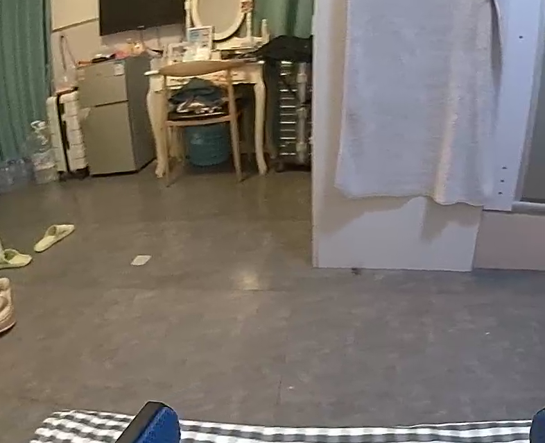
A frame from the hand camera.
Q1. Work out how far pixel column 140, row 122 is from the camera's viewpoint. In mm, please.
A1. 2829 mm

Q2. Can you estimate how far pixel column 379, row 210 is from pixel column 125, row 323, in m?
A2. 0.941 m

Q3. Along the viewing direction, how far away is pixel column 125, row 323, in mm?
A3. 1345 mm

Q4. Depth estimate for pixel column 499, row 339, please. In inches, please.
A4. 44.3 in

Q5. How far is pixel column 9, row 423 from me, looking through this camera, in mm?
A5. 957 mm

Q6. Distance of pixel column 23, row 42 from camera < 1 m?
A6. no

